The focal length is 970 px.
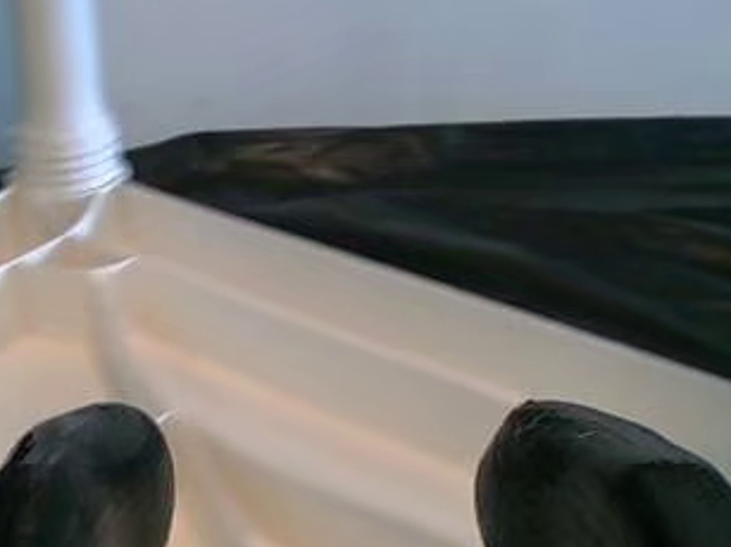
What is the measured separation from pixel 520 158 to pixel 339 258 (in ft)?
0.610

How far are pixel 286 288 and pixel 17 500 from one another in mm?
310

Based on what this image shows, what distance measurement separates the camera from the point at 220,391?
13.32 inches

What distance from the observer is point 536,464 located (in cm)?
9.4

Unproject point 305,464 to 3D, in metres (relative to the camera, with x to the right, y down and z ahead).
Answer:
(-0.018, 0.060, 0.296)

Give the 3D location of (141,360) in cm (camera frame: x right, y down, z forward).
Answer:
(-8.3, 3.2, 35.1)

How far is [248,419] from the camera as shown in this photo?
1.048 feet

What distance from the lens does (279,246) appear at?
0.404 meters

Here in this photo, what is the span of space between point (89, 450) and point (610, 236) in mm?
427

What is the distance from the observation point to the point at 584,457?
8.6cm

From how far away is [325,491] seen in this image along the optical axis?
0.915 feet

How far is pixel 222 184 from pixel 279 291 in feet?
0.444

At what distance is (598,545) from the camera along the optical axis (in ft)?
0.254

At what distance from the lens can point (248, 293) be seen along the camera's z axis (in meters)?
0.378

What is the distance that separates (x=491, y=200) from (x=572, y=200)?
0.046 metres

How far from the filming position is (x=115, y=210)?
0.407m

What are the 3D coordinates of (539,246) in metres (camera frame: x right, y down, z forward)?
(0.078, -0.011, 0.458)
